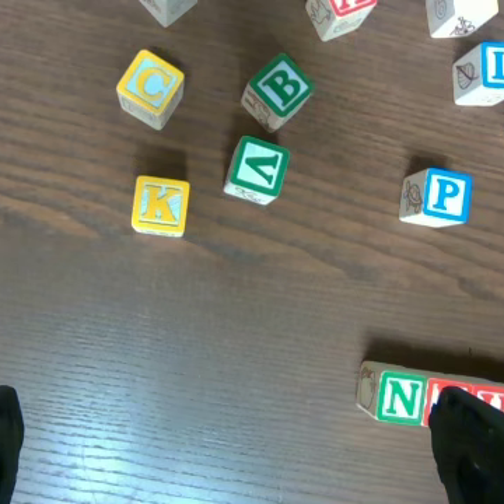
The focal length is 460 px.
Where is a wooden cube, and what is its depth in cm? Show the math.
Location: (280, 88)
Edge pixels: (253, 116), (300, 70)
Size in the image = sqrt((300 - 253)**2 + (116 - 70)**2) = 66 px
Real size ~ 3.9 cm
Depth = focal length * real size / size in the image = 460 * 3.9 / 66 = 27.2 cm
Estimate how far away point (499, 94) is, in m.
0.29
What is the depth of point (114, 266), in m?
0.28
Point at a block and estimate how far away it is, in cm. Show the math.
Location: (150, 88)
Edge pixels: (134, 116), (167, 63)
Size in the image = sqrt((167 - 134)**2 + (116 - 63)**2) = 62 px
Real size ~ 3.7 cm
Depth = focal length * real size / size in the image = 460 * 3.7 / 62 = 27.5 cm
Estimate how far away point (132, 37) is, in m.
0.29
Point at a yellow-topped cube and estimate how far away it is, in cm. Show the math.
Location: (161, 193)
Edge pixels: (156, 234), (164, 177)
Size in the image = sqrt((164 - 156)**2 + (234 - 177)**2) = 58 px
Real size ~ 3.3 cm
Depth = focal length * real size / size in the image = 460 * 3.3 / 58 = 26.2 cm
